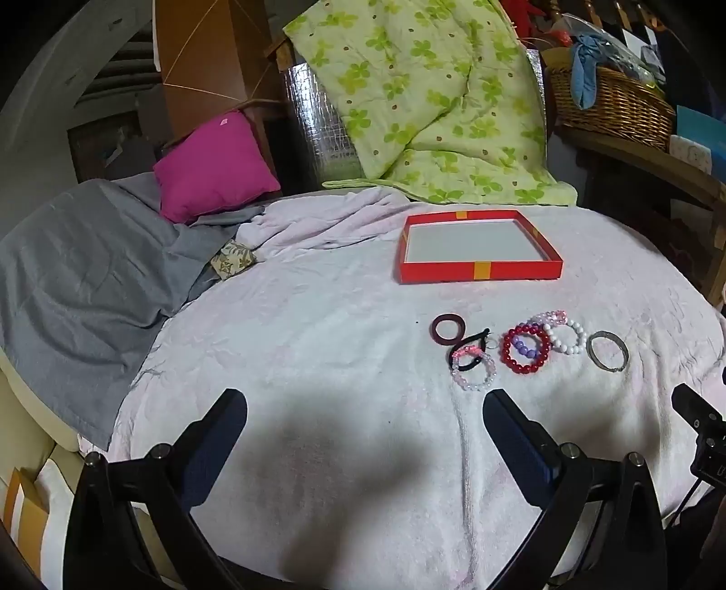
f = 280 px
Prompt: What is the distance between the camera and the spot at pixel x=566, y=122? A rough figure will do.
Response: I'd estimate 56 cm.

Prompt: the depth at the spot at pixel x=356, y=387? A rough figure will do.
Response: It's roughly 30 cm from the lens.

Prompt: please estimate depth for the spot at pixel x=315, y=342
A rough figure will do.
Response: Roughly 36 cm.

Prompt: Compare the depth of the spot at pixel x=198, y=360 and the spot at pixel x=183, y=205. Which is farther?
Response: The spot at pixel x=183, y=205 is farther.

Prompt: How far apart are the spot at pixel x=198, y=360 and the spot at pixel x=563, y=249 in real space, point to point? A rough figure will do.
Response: Roughly 69 cm.

